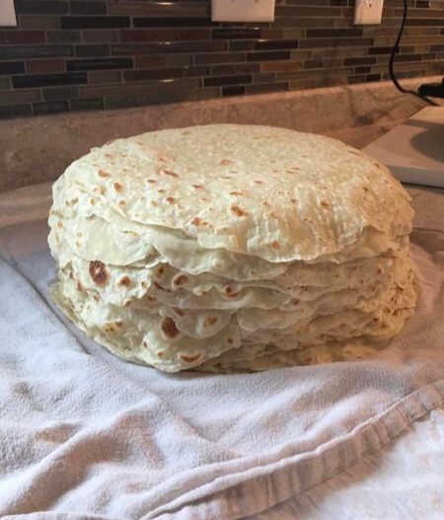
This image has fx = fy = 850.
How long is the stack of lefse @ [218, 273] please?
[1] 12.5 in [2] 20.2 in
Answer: 1
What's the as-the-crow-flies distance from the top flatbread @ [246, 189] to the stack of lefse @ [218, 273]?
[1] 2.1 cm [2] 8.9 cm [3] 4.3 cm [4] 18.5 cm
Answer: 2
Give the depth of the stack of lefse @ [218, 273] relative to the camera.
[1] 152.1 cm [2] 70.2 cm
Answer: 2
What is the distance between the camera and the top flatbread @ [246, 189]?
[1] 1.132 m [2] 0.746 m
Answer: 2
